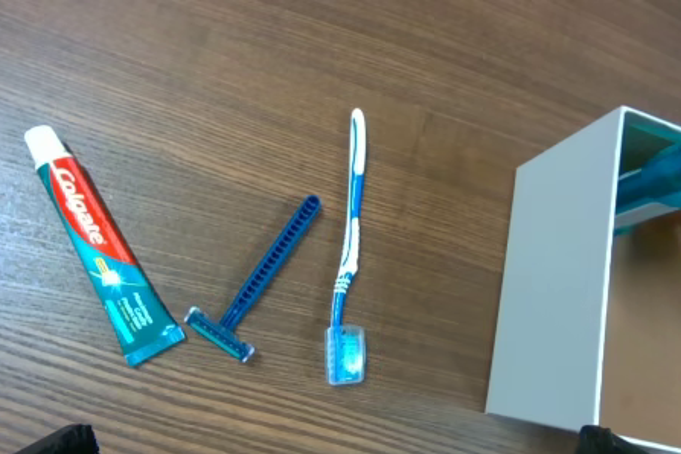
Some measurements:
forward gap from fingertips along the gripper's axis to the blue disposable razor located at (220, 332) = 178 millimetres
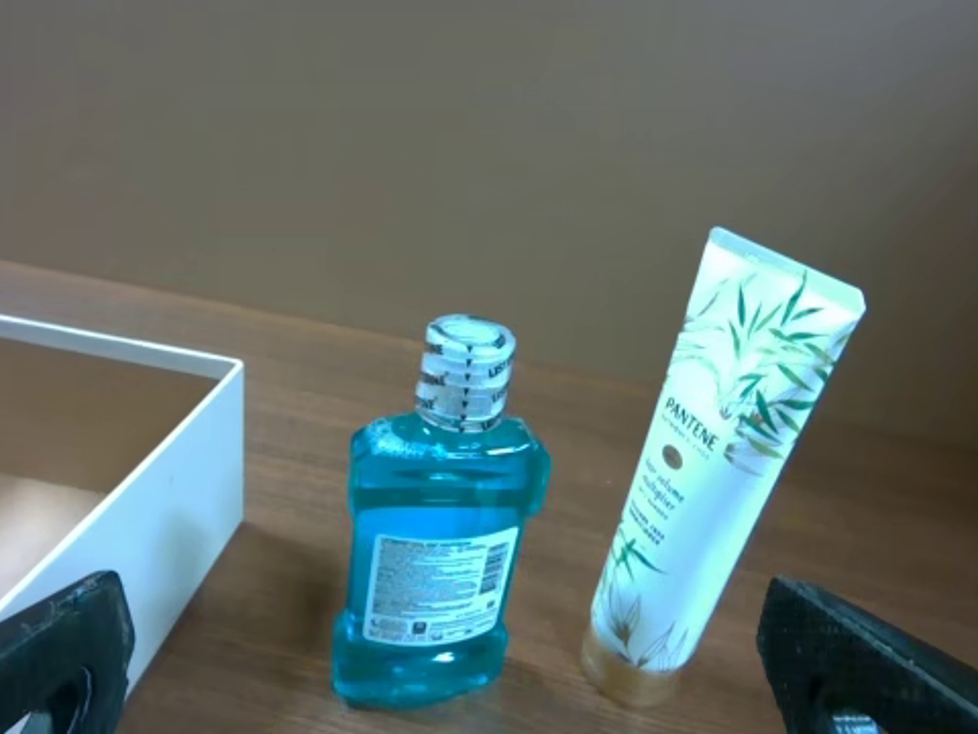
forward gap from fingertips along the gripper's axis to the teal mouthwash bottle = 125 millimetres
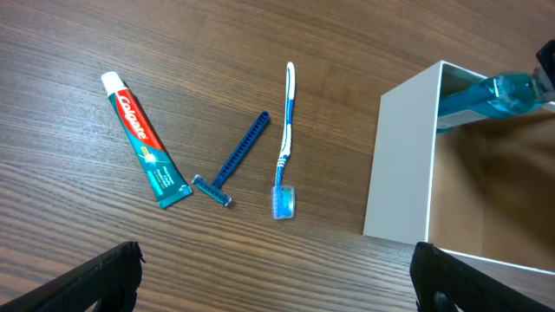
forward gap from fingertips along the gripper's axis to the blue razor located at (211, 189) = 178 millimetres
